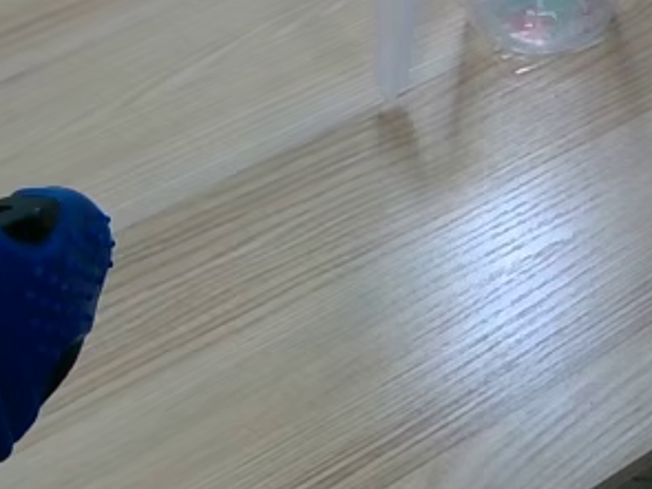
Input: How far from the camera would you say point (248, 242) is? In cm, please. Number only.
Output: 37.4
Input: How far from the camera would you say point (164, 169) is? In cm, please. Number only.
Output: 41.0
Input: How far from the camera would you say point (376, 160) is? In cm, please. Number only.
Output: 38.8
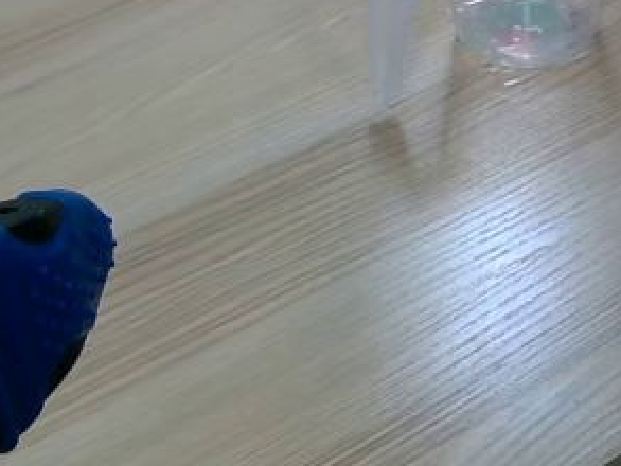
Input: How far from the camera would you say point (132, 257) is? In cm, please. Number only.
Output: 38.4
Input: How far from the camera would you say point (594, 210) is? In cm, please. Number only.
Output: 34.8
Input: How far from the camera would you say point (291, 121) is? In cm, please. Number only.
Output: 41.8
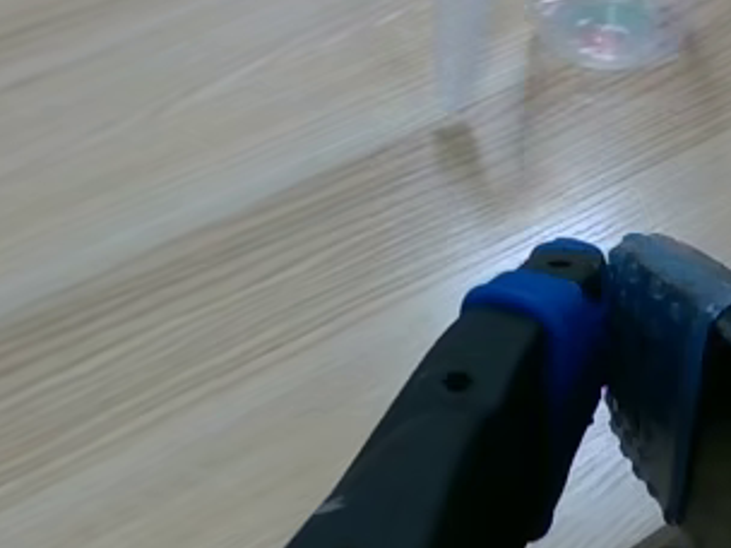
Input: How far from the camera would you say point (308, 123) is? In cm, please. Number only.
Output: 42.1
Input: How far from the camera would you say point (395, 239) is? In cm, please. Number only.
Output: 37.1
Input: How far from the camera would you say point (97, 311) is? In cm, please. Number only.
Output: 37.4
